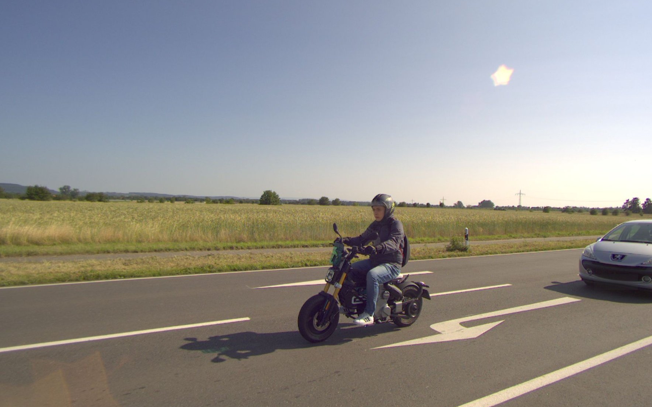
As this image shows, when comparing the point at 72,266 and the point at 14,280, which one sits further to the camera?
the point at 72,266

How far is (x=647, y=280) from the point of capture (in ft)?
22.6

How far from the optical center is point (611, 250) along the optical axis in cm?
702

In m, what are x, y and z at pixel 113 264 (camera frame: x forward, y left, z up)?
(9.30, 5.43, -1.50)

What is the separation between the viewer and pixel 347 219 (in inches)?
852

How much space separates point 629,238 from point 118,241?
16.4 metres

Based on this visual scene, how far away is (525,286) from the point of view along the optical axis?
7454 millimetres

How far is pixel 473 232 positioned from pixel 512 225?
21.6 feet

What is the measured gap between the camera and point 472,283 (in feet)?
25.6

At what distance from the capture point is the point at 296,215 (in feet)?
67.3

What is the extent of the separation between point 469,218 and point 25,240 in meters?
25.0

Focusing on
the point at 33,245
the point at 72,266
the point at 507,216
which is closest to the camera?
the point at 72,266

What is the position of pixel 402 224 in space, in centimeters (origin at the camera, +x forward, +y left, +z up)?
(457, -96, -25)

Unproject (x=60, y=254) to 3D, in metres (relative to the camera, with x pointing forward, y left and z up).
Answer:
(12.07, 8.79, -1.63)

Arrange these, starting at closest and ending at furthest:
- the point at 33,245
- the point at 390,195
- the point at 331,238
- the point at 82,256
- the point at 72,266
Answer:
the point at 390,195 → the point at 72,266 → the point at 82,256 → the point at 33,245 → the point at 331,238

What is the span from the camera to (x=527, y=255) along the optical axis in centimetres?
1323

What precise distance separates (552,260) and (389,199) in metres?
10.0

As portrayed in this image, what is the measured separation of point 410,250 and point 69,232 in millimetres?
15544

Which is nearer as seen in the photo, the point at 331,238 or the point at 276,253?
the point at 276,253

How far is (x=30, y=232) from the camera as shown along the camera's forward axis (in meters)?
14.5

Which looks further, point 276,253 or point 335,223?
point 335,223

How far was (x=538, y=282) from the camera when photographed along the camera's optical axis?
7840mm

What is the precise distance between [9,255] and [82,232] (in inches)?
139
